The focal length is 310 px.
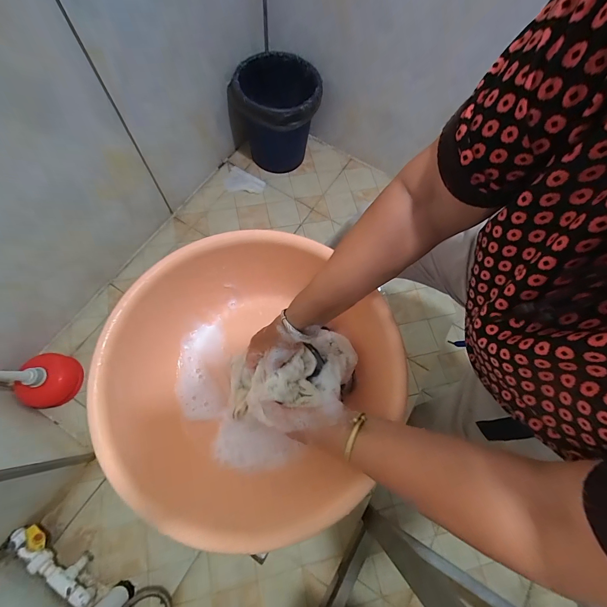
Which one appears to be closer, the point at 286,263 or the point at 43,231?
the point at 286,263

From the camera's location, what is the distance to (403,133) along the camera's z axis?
3.734 feet

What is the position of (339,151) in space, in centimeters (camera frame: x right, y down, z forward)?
(15.1, -63.7, 129.1)

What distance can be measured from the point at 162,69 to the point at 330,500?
1.05 metres

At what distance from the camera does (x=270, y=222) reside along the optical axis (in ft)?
3.73

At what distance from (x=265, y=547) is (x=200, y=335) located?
317mm

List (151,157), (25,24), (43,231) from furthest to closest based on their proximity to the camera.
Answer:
(151,157), (43,231), (25,24)

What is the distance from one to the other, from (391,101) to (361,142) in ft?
0.57

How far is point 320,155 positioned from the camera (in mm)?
1291

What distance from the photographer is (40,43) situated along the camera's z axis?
50.1cm

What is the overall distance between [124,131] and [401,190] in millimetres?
754

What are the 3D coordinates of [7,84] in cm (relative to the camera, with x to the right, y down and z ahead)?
(-52.2, -38.6, 54.3)

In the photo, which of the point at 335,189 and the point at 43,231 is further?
the point at 335,189

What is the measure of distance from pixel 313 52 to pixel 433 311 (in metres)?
0.97

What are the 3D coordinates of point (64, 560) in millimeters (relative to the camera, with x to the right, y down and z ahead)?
(-553, 595, 713)

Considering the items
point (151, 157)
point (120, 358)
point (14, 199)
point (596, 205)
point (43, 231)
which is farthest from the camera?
point (151, 157)

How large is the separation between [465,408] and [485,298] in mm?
467

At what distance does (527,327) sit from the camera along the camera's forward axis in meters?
0.24

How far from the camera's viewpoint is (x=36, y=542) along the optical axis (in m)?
0.67

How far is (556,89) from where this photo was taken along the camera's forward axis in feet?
0.59

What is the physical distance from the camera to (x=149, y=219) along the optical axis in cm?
105.0

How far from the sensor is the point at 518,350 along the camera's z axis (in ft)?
0.77

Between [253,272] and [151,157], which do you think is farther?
[151,157]
